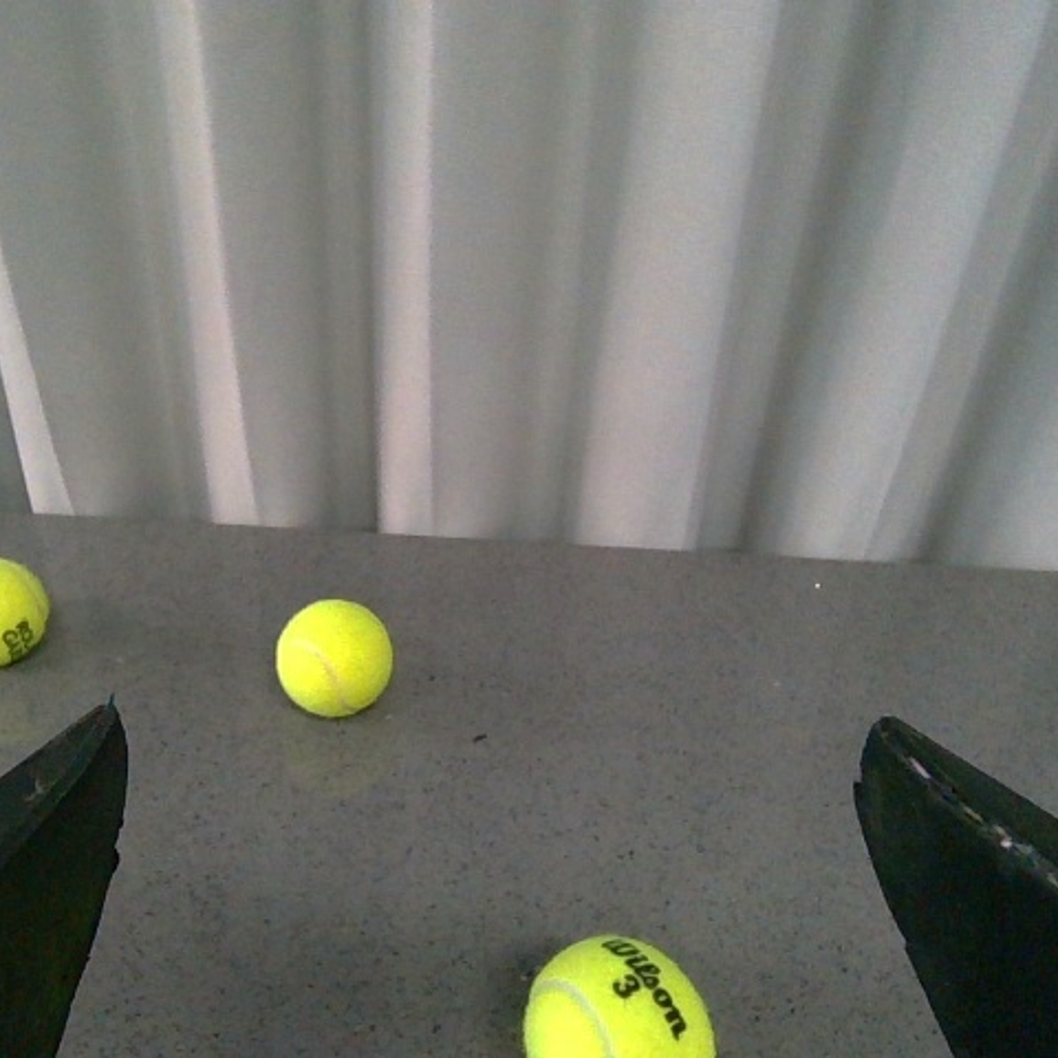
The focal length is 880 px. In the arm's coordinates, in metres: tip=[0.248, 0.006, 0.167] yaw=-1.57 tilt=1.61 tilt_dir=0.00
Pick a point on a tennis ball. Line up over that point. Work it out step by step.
Tennis ball: pixel (609, 997)
Going straight down, the gripper lands: below the picture
Gap right in the picture ≈ 0.057 m
Gap up in the picture ≈ 0.117 m
Picture right, in the arm's axes = (cos(yaw), sin(yaw)) = (cos(-1.57), sin(-1.57)) = (0.001, -1.000)
Picture up, in the arm's axes = (-sin(yaw), cos(yaw)) = (1.000, 0.001)
Move = gap right × picture right + gap up × picture up = 0.057 × (0.001, -1.000) + 0.117 × (1.000, 0.001) = (0.117, -0.057) m
New position = tip + move = (0.248, 0.006) + (0.117, -0.057) = (0.365, -0.051) m
Length of the move = √(0.117² + (-0.057)²) = 0.130 m
Lined up to begin with (within 0.02 m)? 0.130 ≥ 0.02, so no
